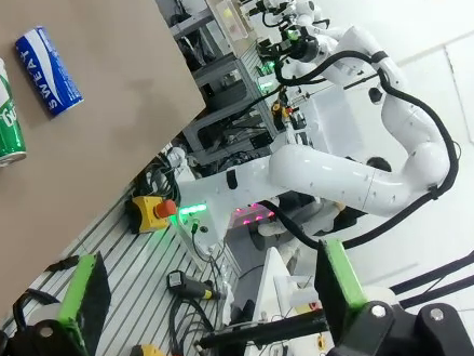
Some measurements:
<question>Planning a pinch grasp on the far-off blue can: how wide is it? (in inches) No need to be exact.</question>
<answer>About 2 in, judging by the image.</answer>
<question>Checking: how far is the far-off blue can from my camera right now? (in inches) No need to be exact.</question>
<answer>Roughly 21 in from the viewpoint.</answer>
